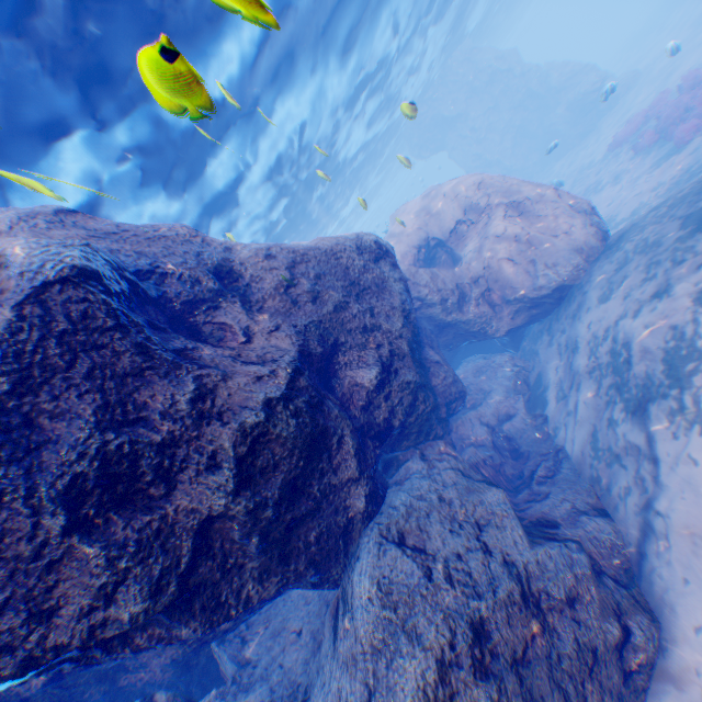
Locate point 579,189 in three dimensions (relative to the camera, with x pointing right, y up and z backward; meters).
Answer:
(12.85, 9.09, -19.72)

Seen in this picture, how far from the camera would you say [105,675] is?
16.9 feet

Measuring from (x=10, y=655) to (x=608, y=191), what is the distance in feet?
71.6

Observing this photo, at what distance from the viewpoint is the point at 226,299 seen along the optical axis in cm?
573

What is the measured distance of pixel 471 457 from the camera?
8.29 meters

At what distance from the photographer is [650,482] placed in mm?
5125

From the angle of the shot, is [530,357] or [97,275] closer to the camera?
[97,275]

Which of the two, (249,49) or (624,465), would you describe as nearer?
(624,465)

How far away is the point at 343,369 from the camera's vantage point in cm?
627

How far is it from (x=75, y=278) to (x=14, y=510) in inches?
86.4

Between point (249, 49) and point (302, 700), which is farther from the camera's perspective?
point (249, 49)

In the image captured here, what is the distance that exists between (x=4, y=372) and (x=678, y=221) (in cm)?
1070

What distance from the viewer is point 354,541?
5148 mm

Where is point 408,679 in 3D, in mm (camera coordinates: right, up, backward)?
(591, -3369, -3600)

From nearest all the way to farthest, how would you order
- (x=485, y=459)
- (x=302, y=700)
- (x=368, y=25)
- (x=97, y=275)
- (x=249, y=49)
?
(x=97, y=275)
(x=302, y=700)
(x=485, y=459)
(x=249, y=49)
(x=368, y=25)

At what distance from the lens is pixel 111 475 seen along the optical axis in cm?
336

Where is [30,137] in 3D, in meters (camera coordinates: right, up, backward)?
(-6.14, 4.08, -6.72)

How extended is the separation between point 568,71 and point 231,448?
1507 inches

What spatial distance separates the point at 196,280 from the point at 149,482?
3163 millimetres

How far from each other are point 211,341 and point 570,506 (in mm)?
6631

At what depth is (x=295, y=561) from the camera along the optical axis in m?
4.40

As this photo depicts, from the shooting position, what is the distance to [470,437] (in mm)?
9305

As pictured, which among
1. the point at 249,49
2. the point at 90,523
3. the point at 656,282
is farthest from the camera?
the point at 249,49
